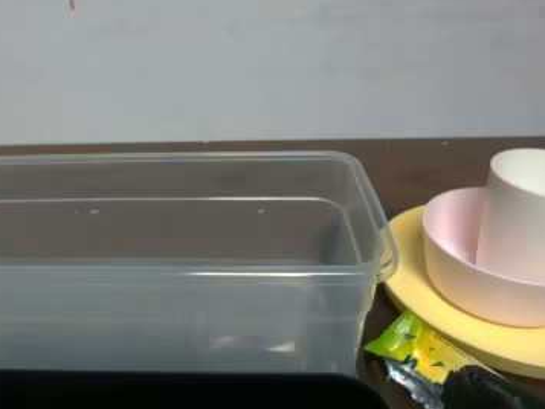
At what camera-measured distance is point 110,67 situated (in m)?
0.57

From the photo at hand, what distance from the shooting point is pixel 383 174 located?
0.54 metres

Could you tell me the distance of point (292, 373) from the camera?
0.28 m

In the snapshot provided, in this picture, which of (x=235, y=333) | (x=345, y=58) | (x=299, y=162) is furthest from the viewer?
(x=345, y=58)

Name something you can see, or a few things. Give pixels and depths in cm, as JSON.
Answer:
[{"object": "tub", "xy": [89, 272], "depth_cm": 22.0}]

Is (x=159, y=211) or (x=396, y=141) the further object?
(x=396, y=141)

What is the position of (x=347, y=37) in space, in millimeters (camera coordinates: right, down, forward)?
(80, -183, 564)

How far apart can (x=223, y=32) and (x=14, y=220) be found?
1.054ft

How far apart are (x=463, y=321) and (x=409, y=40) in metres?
0.34

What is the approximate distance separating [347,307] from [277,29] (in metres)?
0.40

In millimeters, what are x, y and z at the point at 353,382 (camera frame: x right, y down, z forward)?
(39, 89, 250)

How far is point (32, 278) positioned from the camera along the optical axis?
0.722 feet

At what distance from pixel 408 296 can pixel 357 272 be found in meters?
0.14

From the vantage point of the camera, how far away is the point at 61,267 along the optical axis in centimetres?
22.1

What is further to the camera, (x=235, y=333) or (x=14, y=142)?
(x=14, y=142)

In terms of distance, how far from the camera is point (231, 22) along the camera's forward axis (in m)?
0.55

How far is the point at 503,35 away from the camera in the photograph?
57.2 centimetres

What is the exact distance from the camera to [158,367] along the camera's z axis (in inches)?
10.35
